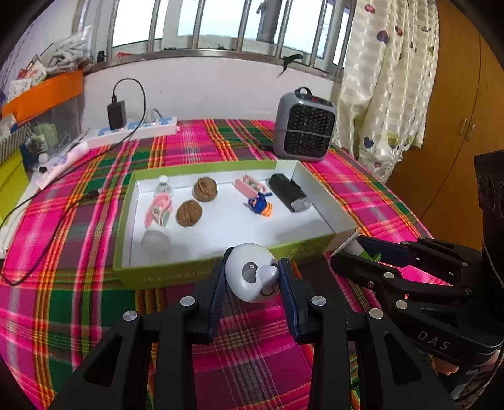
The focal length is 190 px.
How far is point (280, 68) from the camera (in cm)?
51.6
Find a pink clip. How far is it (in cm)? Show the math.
Position in the image: (247, 187)
Edge pixels: (243, 194), (256, 180)
Size in the image = sqrt((256 - 243)^2 + (194 - 180)^2) = 19 px
Physical size: about 2.6 cm
Distance = focal length * physical size / size in the image = 190 * 2.6 / 19 = 26.0 cm
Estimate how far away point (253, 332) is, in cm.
13.6
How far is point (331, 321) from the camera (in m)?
0.063
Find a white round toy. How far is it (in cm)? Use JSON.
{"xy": [252, 276], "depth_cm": 10.8}
